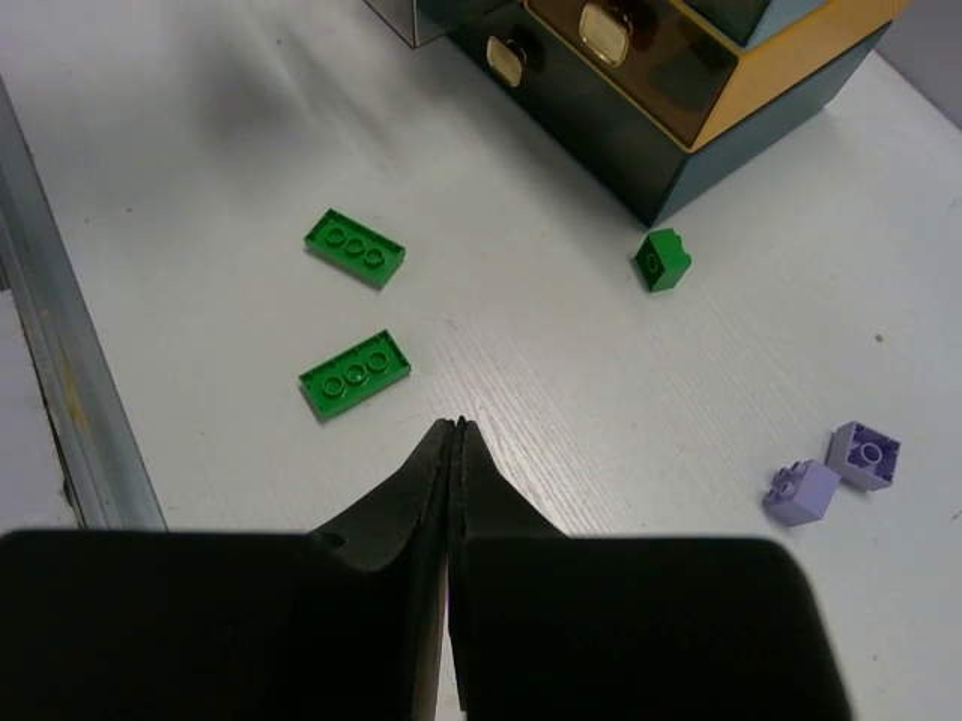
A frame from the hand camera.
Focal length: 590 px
right or left: where does the green lego at pixel (376,364) have to go to get to the lavender lego at pixel (803,488)?
Answer:
Right
Is the lavender lego at pixel (803,488) narrow enough to fit in the gripper, which opens to 5 centimeters?
Answer:
Yep
Relative to the photo, should the lavender lego at pixel (803,488) be pushed down or up so it arrives at the green lego at pixel (376,364)?
Answer:
Up
